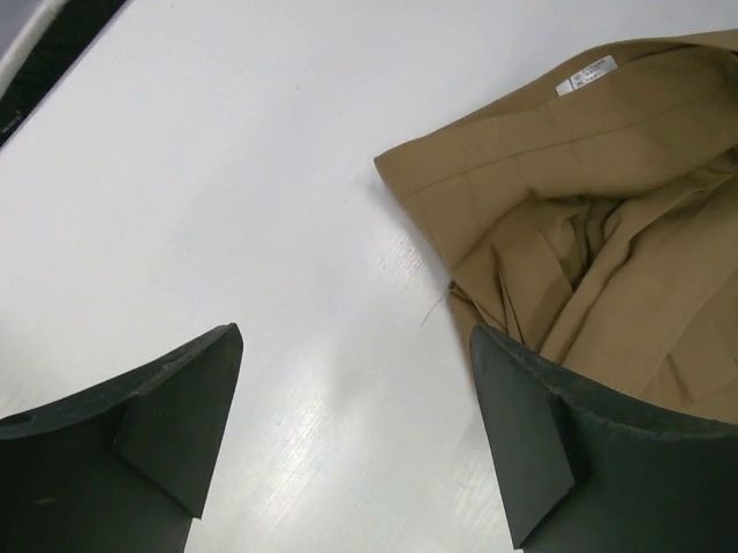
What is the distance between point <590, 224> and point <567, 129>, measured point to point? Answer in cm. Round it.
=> ~8 centimetres
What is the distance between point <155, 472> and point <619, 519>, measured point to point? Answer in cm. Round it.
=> ~9 centimetres
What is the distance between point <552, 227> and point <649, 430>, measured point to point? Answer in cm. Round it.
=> ~32 centimetres
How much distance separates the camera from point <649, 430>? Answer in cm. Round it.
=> ~6 centimetres
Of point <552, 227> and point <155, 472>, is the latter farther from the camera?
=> No
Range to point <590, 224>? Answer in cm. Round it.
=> ~36 centimetres
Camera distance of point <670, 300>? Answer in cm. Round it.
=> ~32 centimetres
